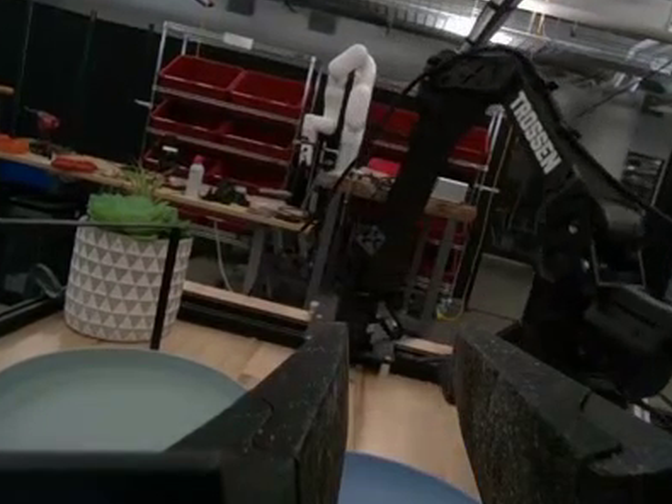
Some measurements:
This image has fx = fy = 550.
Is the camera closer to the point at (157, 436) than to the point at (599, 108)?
Yes.
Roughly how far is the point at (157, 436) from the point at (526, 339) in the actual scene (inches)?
12.6 in.
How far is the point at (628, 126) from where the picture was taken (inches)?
175.5 in.
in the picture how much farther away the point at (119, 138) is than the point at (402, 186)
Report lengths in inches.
122.4 in.
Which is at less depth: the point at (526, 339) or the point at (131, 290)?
The point at (526, 339).
